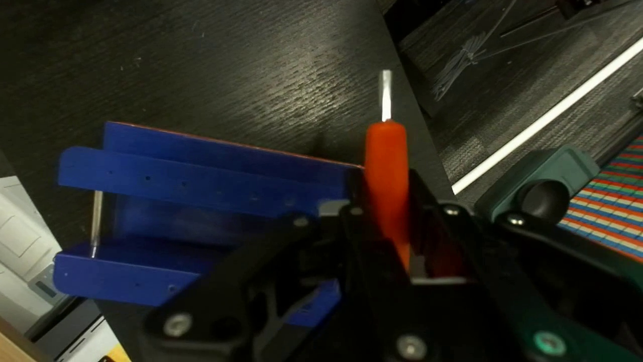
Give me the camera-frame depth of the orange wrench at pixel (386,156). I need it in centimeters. Depth: 15.4 centimeters.
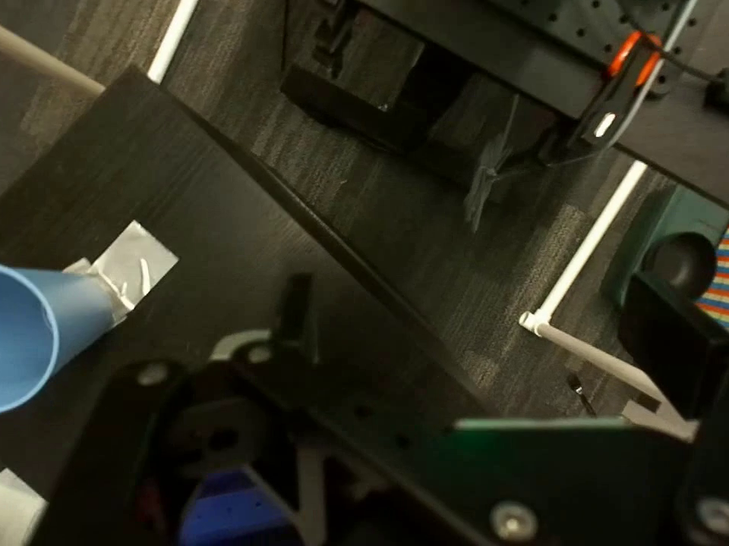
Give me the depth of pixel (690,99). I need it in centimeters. Depth: 49.5 centimeters.
